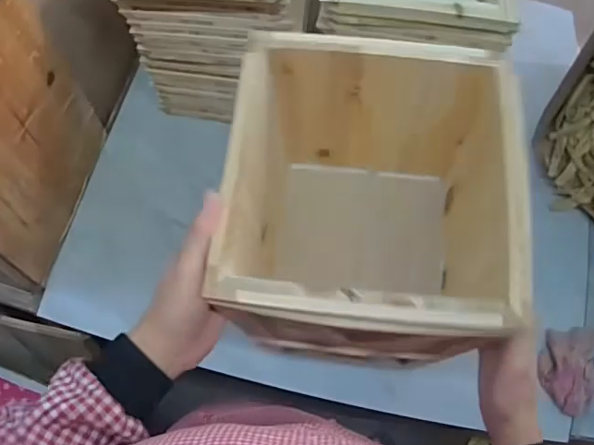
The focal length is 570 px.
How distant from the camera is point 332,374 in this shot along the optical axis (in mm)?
741

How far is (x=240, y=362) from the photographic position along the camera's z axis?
715 mm

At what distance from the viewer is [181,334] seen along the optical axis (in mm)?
419

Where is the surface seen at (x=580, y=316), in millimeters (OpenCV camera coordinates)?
(429, 141, 768)

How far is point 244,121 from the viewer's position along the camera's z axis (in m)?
0.450

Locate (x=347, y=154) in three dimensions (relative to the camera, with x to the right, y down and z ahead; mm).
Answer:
(56, -73, 619)

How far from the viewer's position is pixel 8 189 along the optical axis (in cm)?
66.6

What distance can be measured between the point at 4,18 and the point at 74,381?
1.461 ft

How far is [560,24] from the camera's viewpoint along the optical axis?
0.997 meters

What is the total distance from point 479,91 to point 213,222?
0.284 m

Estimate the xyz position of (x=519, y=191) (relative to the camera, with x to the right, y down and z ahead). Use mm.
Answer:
(175, -22, 419)

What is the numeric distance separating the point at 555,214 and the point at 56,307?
76.6 cm

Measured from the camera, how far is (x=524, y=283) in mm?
396

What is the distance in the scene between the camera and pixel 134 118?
2.981ft

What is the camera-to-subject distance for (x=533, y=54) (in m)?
0.983
